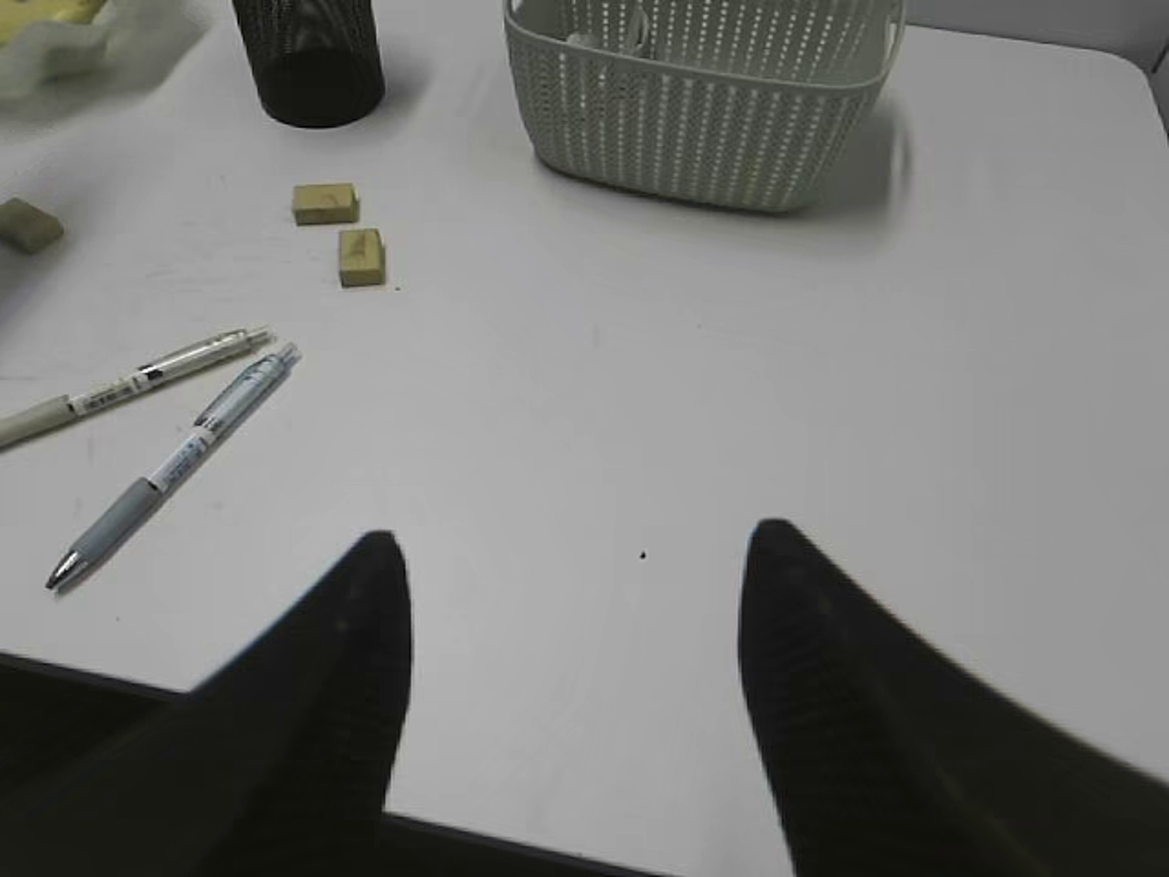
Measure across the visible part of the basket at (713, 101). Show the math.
True span ≈ 18.4 cm
Edge pixels: (521, 105), (872, 105)
Apparent span = 872 - 521 = 351 px
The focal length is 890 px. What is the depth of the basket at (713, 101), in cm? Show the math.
Distance from the camera = focal length · true span / apparent span = 890 · 18.4 / 351 = 46.7 cm
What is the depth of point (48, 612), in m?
0.354
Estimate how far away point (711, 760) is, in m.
0.325
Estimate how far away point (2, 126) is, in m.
0.535
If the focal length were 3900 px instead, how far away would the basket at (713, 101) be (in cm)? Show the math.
Distance from the camera = focal length · true span / apparent span = 3900 · 18.4 / 351 = 204.4 cm
